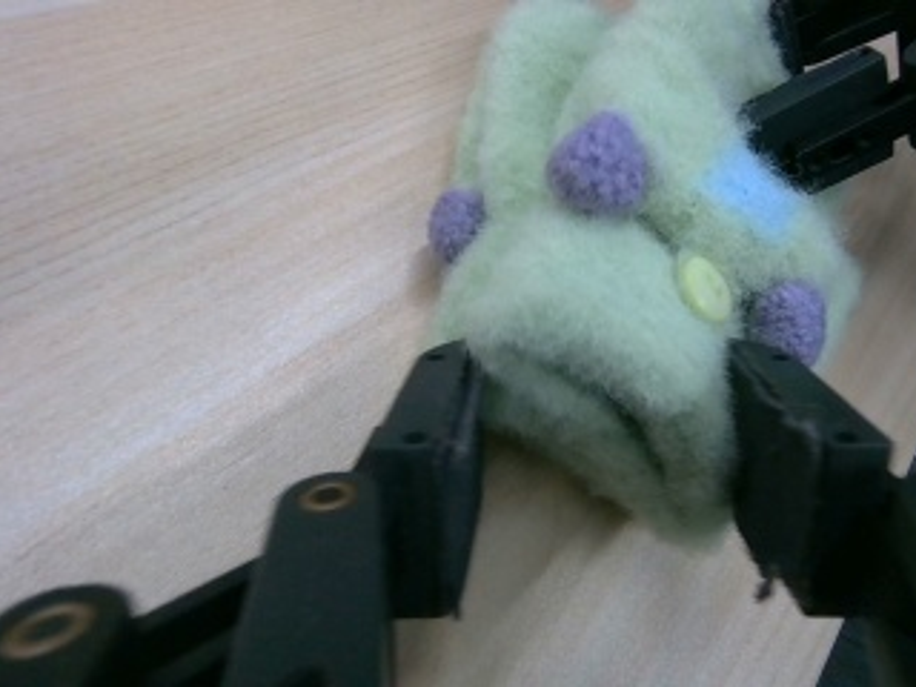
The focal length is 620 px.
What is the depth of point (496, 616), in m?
0.10
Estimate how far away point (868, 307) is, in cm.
17.9
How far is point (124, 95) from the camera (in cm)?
11.2
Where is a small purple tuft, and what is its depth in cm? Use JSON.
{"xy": [596, 164], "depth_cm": 9.8}
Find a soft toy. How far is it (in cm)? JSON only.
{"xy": [634, 250], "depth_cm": 10.3}
